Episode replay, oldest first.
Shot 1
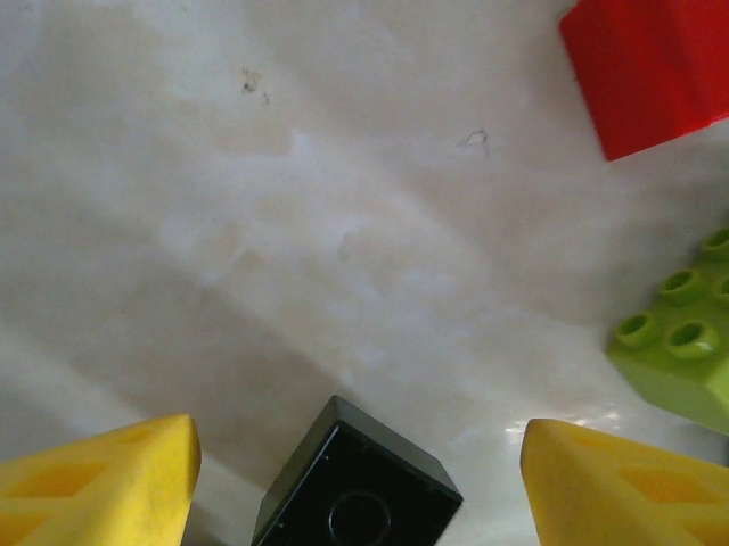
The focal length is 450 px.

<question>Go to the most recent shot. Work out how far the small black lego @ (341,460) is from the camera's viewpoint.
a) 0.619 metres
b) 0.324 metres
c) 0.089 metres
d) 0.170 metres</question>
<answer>c</answer>
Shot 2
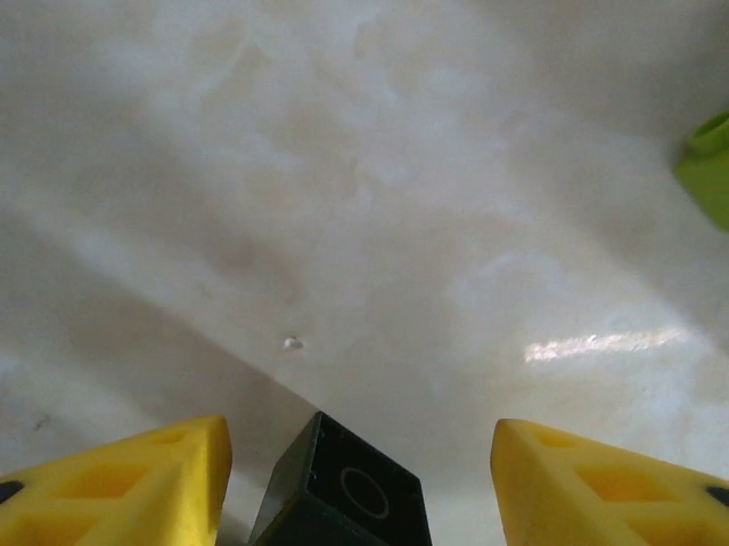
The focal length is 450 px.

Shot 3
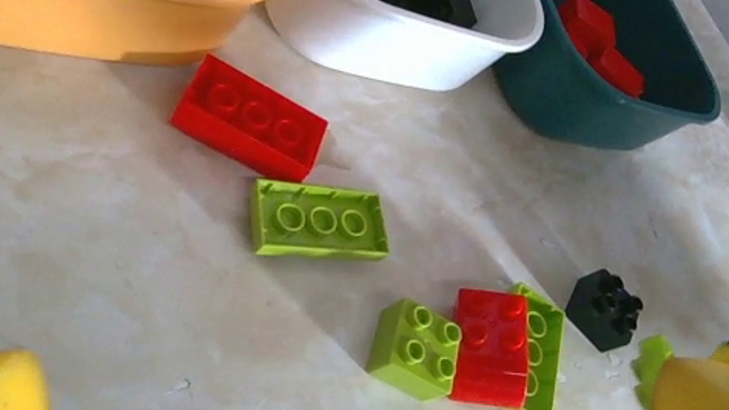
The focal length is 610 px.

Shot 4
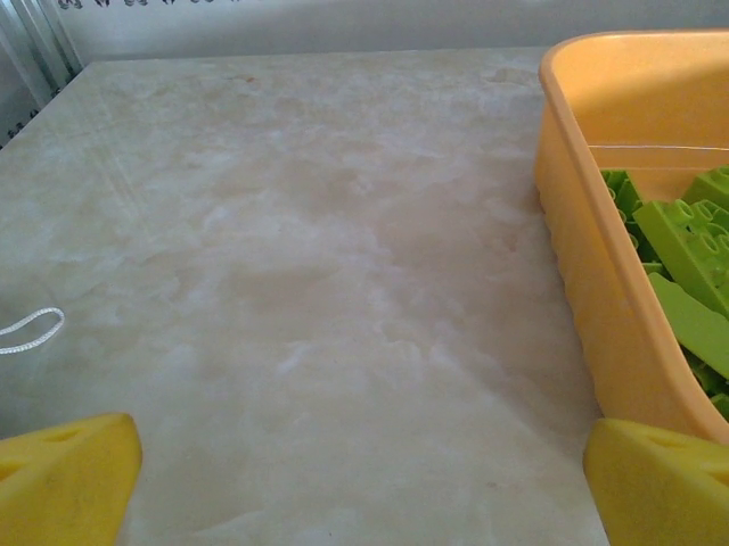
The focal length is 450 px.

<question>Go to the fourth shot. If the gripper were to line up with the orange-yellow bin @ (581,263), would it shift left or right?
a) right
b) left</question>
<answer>a</answer>
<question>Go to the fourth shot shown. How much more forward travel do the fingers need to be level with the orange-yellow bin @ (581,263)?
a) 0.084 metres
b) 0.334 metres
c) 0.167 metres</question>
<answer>a</answer>
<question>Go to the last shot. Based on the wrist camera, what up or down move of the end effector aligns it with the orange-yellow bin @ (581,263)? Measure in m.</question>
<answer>up by 0.003 metres</answer>
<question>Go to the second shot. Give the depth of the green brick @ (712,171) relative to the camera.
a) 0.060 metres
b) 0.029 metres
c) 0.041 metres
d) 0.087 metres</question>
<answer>d</answer>
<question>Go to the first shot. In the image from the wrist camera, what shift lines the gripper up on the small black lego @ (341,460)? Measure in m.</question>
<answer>left by 0.004 metres, down by 0.000 metres</answer>
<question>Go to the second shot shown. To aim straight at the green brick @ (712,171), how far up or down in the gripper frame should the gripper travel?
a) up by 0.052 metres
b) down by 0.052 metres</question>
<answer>a</answer>
